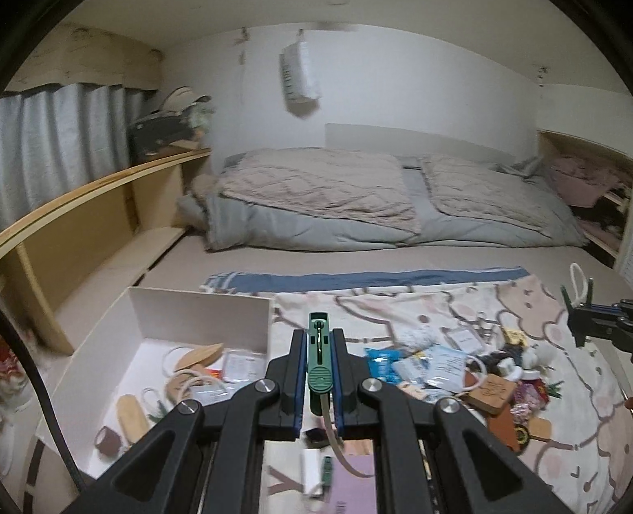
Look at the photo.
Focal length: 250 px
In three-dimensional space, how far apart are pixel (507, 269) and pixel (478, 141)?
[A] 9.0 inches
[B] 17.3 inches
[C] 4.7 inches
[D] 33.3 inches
D
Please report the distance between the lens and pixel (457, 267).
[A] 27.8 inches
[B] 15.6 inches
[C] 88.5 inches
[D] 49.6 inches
A
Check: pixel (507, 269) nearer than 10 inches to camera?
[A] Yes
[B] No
B
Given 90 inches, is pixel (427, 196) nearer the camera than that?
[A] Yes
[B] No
A
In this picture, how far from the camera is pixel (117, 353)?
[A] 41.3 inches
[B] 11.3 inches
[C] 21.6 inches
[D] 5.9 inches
B
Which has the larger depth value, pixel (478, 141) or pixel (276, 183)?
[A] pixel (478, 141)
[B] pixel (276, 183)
A
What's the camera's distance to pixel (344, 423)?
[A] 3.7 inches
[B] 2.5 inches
B
